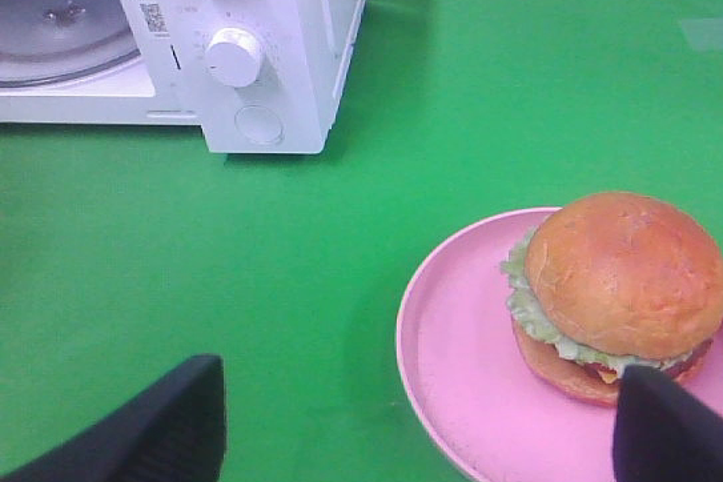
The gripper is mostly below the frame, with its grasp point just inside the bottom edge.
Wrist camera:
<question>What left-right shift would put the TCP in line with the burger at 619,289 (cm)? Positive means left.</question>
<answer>-8.7</answer>
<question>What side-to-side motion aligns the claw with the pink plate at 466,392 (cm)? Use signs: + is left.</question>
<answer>-2.2</answer>
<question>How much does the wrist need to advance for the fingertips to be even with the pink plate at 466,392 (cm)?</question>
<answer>22.1</answer>
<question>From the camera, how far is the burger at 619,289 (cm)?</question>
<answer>30.6</answer>
